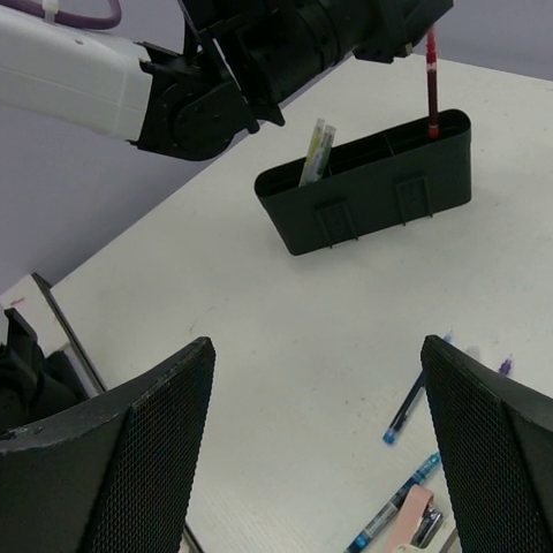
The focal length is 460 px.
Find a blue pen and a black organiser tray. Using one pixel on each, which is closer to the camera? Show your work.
Blue pen: pixel (388, 512), depth ~ 35.3 cm
Black organiser tray: pixel (394, 177), depth ~ 48.9 cm
Depths: 35.3 < 48.9
Closer: blue pen
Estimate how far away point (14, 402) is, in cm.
41.2
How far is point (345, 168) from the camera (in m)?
0.53
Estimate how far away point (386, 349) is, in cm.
44.8
